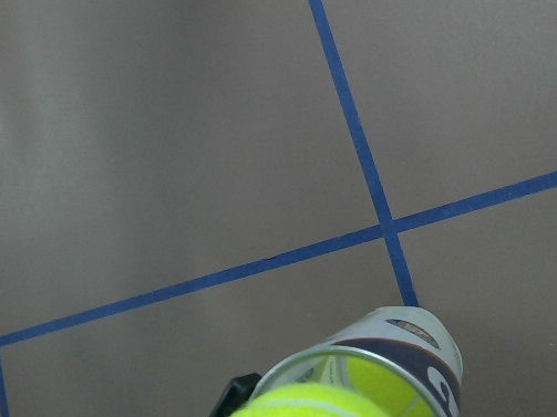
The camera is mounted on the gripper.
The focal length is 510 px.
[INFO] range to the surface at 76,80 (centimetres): 49.4
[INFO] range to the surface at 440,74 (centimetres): 37.8
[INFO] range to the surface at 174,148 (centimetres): 44.9
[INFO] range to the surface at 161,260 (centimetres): 44.3
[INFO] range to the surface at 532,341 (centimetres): 34.1
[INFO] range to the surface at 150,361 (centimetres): 43.7
